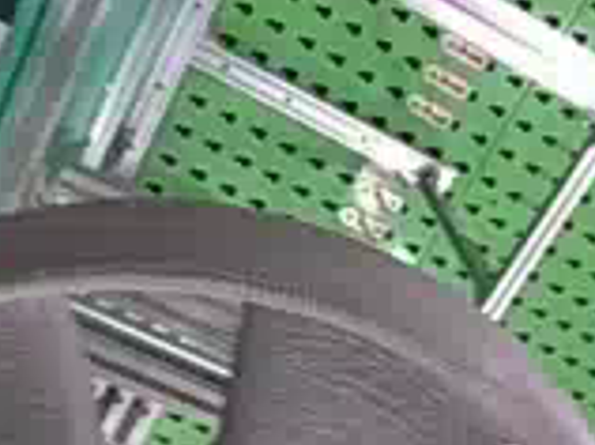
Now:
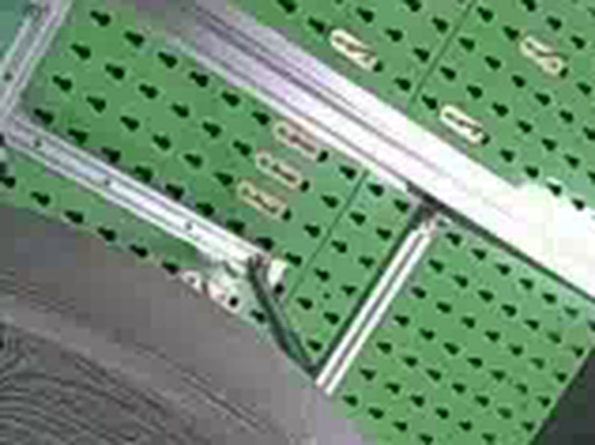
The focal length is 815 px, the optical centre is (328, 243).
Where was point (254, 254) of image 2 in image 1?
[424, 163]
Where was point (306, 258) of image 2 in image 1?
[474, 166]
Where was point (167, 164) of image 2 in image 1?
[341, 79]
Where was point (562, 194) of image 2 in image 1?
out of view
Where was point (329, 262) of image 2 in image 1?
[495, 168]
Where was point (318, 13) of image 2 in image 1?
out of view
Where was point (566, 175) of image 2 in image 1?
out of view
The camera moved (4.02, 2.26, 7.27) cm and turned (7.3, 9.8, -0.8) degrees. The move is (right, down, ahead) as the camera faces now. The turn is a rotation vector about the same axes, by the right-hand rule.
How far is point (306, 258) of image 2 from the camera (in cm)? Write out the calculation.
Same point in image 1: (474, 166)
Lens distortion: small
Corrected for the turn = (474, 166) rotated by (-7.3, -9.8, 0.8) degrees = (333, 272)
Parallax in x = 333 - 306 = 27 px
Pixels from centre = 333 - 328 = 5 px
Depth = (focal length * move right - pixels from centre * move ahead) / parallax = (815 * 4.02 - 5 * 7.27) / 27 = (3276.3 - 36.35) / 27 = 3239.95 / 27 = 120.0 cm
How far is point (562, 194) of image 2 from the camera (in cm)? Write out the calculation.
Same point in image 1: out of view, so can't triangulate
Estimated depth: about 128.0 cm
